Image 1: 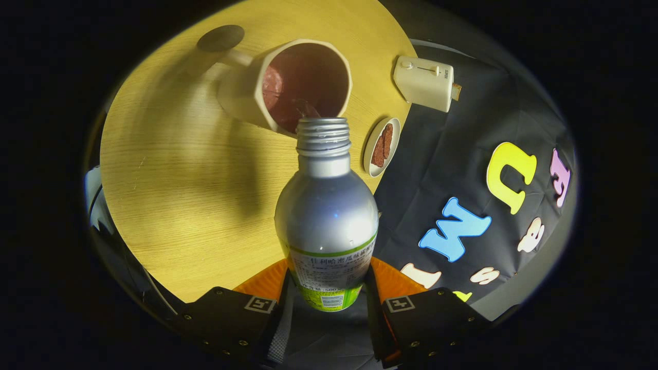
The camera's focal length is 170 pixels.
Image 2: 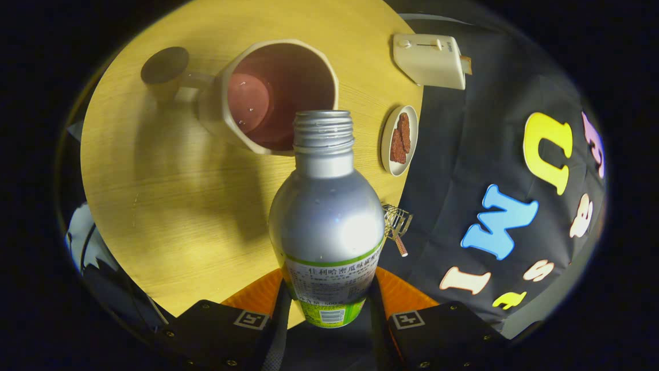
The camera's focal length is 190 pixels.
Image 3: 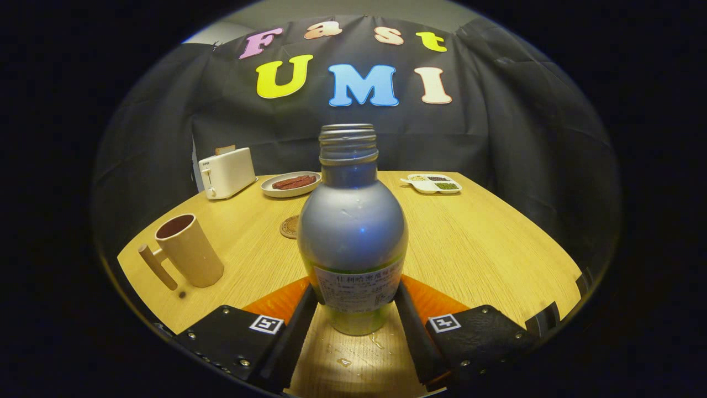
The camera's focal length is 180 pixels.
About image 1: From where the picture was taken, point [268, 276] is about ten centimetres away.
